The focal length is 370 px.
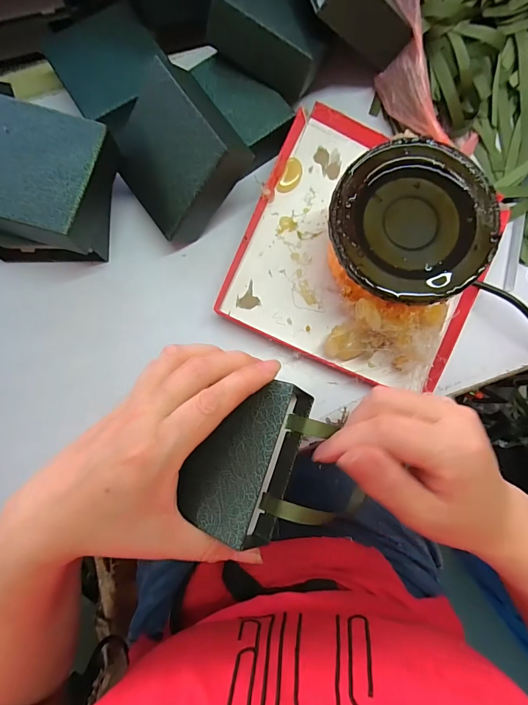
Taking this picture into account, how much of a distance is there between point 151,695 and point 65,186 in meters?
0.326

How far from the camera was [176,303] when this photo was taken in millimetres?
339

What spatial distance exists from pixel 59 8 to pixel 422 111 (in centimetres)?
33.8

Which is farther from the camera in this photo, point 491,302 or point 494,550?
point 491,302

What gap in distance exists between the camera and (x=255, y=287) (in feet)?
1.075

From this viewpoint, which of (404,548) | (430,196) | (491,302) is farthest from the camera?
(404,548)

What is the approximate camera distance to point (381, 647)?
0.708 ft

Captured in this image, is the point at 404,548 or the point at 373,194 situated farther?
the point at 404,548

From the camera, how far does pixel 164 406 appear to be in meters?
0.207

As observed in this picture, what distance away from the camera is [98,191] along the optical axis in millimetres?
292

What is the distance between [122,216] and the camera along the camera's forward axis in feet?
1.137

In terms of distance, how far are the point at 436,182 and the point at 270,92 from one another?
17.0cm

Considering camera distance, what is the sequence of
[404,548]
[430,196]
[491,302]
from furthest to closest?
[404,548] > [491,302] > [430,196]

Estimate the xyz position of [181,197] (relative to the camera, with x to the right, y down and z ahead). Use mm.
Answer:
(-65, -122, 295)

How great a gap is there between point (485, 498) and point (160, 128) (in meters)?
0.329

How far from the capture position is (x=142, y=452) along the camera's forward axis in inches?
7.65

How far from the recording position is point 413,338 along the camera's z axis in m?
0.276

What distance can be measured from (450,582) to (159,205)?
1.663ft

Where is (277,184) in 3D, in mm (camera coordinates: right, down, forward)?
(12, -148, 328)

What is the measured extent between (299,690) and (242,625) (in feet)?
0.181

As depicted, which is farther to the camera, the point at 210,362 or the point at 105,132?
the point at 105,132

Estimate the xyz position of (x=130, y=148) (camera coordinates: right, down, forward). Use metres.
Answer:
(-0.110, -0.169, 0.310)

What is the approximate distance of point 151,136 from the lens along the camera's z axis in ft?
0.967
